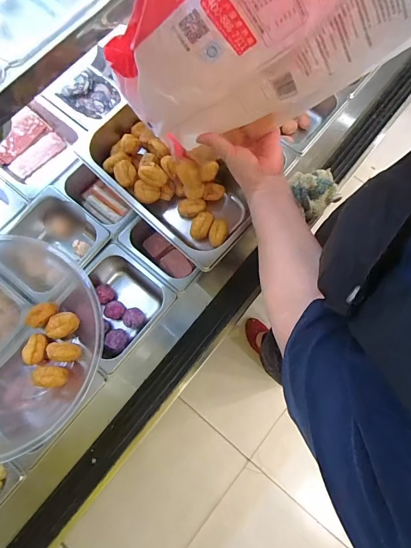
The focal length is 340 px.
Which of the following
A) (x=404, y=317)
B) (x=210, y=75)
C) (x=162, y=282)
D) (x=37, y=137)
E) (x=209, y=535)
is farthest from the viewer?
(x=209, y=535)

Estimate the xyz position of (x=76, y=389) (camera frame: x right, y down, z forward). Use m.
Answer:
(-0.229, 0.205, 0.601)

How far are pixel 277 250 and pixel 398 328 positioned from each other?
0.232 meters

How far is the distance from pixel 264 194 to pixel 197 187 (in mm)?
158

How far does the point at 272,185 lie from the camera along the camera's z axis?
442 millimetres

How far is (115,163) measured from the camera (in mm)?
591

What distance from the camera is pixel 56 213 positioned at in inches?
25.10

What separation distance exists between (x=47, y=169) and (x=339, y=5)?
2.041 feet

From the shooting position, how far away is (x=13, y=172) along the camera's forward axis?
0.708m

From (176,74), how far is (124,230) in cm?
32.9

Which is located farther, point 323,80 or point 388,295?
point 323,80

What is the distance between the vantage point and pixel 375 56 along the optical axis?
352 millimetres

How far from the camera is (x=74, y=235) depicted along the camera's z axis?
0.645 m

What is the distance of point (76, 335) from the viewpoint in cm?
55.6

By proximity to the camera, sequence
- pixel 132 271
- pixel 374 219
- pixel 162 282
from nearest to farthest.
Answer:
pixel 374 219, pixel 162 282, pixel 132 271

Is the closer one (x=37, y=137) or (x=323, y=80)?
(x=323, y=80)

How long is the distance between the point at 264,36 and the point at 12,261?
1.707ft

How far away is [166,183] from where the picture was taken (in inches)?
22.56

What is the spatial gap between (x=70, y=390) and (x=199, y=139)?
47.1 cm

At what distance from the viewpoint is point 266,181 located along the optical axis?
44.5cm

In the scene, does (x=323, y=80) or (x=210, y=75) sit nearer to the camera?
(x=210, y=75)

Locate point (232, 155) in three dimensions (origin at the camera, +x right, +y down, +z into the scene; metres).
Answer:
(0.037, -0.161, 0.458)

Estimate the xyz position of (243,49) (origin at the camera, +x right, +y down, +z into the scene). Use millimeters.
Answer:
(35, -209, 314)
